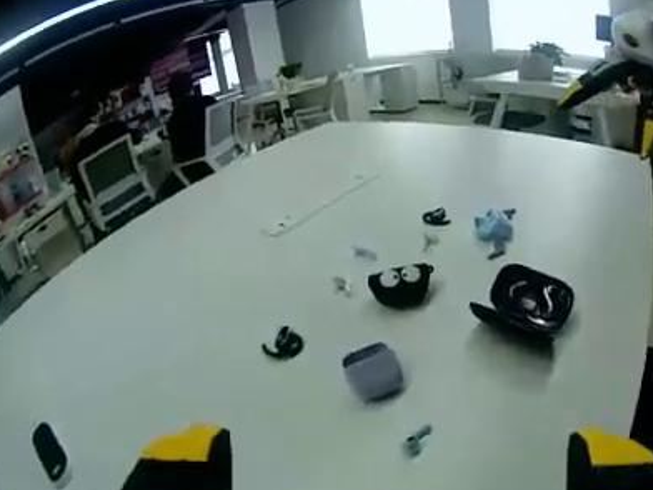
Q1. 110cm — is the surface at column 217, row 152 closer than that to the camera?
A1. Nope

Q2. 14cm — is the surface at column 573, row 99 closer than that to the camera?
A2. Nope

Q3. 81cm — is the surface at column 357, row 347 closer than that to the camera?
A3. Yep

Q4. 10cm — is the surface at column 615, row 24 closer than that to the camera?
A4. Nope

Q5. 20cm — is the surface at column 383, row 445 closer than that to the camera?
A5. Nope

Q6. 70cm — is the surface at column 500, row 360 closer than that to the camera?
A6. Yep

